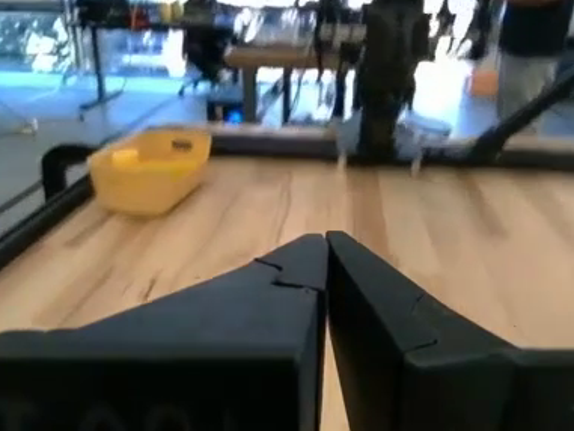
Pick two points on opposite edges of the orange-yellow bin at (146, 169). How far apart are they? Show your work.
Actual span ≈ 13.7 cm
Edges: (89, 172), (204, 172)
Span in pixels = 204 - 89 = 115 px
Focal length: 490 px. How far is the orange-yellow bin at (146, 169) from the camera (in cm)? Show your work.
Depth = focal length * actual span / span in pixels = 490 * 13.7 / 115 = 58.4 cm
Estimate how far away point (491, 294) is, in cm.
42.2
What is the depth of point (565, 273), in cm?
45.5
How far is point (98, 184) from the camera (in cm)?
56.3
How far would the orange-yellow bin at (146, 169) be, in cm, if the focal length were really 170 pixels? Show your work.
Depth = focal length * actual span / span in pixels = 170 * 13.7 / 115 = 20.3 cm
